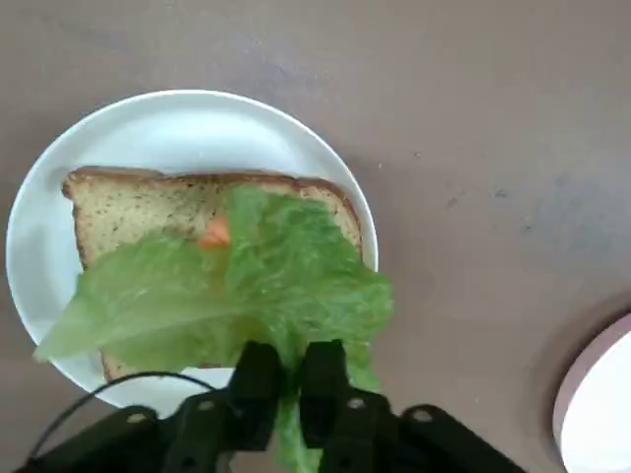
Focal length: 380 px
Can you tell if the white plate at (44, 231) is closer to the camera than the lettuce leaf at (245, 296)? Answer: no
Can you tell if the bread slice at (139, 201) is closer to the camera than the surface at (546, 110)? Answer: yes
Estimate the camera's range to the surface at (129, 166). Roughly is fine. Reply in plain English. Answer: The depth of the surface at (129, 166) is 19 centimetres.
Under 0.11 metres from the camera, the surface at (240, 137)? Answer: no
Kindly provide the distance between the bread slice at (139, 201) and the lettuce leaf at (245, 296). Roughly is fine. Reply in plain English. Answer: In the real scene, the bread slice at (139, 201) and the lettuce leaf at (245, 296) are separated by 8 centimetres, point to point.
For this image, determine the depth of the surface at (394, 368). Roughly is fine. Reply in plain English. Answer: The distance from the camera to the surface at (394, 368) is 26 centimetres.
